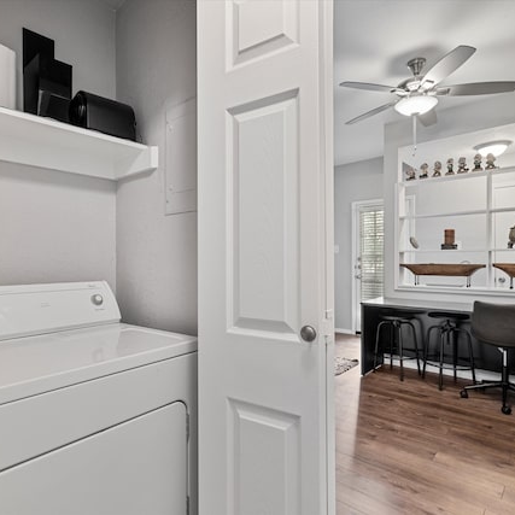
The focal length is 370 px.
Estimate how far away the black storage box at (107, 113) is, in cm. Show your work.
Opposite edges: (69, 105), (136, 125)
Actual size ≈ 28.2 cm
Apparent size = √((136 - 69)² + (125 - 105)²) = 70 px
Distance = focal length × actual size / apparent size = 370 × 28.2 / 70 = 149.1 cm
